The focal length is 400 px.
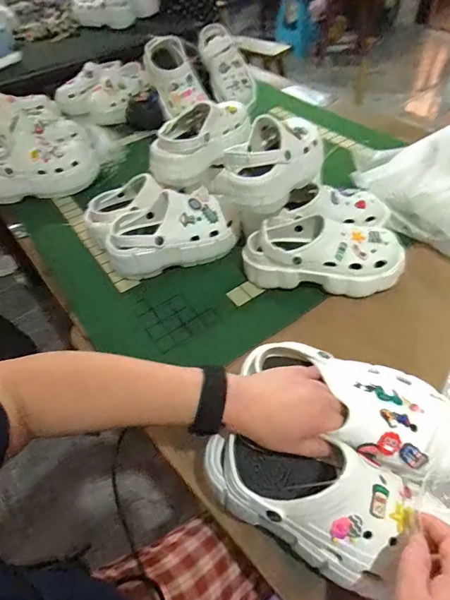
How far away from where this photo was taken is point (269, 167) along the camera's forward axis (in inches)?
24.53

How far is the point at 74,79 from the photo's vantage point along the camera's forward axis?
112.9 centimetres

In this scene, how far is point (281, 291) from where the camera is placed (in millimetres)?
685

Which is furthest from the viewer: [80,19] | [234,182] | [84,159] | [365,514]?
[80,19]

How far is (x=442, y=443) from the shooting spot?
398 mm

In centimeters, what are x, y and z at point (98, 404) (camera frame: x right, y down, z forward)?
(-11.5, 9.5, 36.2)

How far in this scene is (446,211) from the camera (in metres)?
0.674

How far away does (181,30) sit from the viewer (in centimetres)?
152.3

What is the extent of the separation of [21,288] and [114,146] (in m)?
0.863

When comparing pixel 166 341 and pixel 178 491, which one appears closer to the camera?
pixel 166 341

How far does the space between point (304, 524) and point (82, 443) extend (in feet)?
3.043

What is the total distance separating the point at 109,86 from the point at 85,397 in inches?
40.19

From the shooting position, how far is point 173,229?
672 mm

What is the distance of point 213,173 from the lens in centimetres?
80.1

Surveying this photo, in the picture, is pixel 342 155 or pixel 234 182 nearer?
pixel 234 182

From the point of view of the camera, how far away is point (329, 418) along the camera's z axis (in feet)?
1.285

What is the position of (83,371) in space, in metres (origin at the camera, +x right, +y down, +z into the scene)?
(-0.131, 0.066, 0.368)

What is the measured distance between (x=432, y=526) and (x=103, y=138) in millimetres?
1052

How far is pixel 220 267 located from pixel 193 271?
0.051 m

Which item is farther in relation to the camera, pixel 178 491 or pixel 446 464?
pixel 178 491

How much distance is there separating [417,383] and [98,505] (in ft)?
3.005

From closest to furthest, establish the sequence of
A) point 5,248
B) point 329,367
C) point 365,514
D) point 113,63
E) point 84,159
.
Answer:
point 365,514
point 329,367
point 84,159
point 113,63
point 5,248

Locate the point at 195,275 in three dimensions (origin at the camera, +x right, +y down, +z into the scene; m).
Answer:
(-0.053, -0.044, 0.718)
